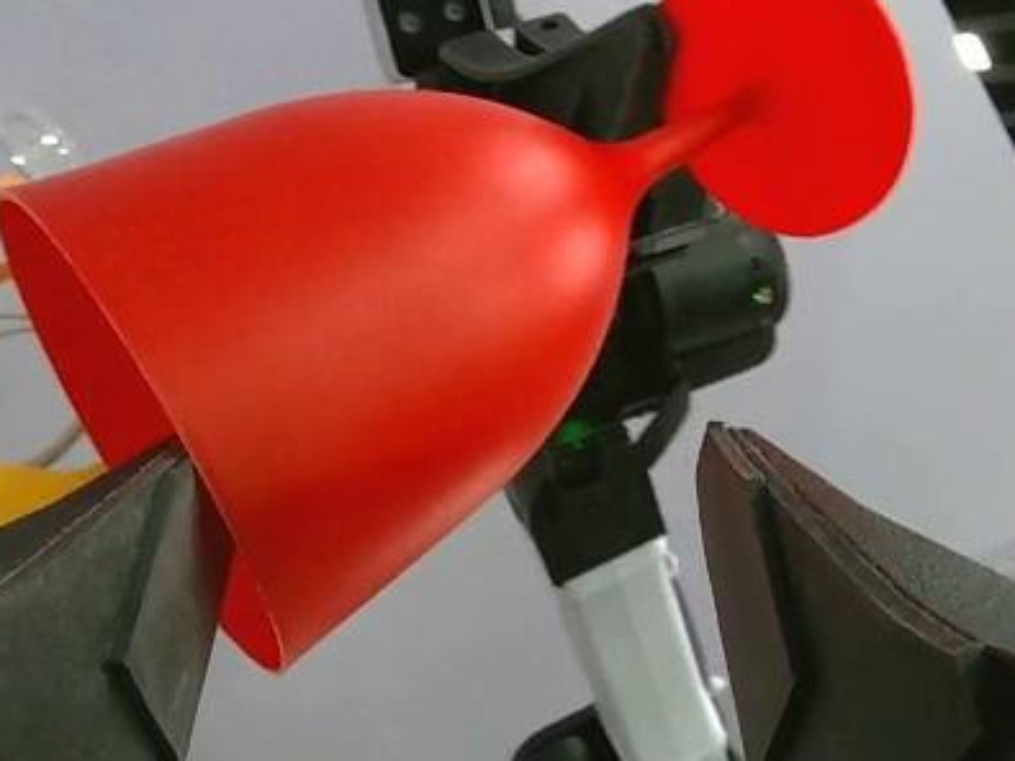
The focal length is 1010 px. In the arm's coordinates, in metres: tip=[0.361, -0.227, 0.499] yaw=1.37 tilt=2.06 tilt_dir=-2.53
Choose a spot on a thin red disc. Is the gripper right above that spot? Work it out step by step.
Thin red disc: pixel (787, 37)
Spot straight below the gripper: (412, 488)
Error right in the image: about -0.029 m (measured in the arm's xy plane; from this camera angle, the point appears right of the landing spot)
Error up in the image: about 0.071 m
Image right, in the arm's axes = (cos(yaw), sin(yaw)) = (cos(1.37), sin(1.37)) = (0.199, 0.980)
Image up, in the arm's axes = (-sin(yaw), cos(yaw)) = (-0.980, 0.199)
Move = error right * image right + error up * image up = -0.029 * (0.199, 0.980) + 0.071 * (-0.980, 0.199) = (-0.075, -0.014) m
New position = tip + move = (0.361, -0.227) + (-0.075, -0.014) = (0.286, -0.241) m
Length of the move = sqrt((-0.075)^2 + (-0.014)^2) = 0.076 m
Lined up (within 0.02 m)? 0.076 >= 0.02, so no
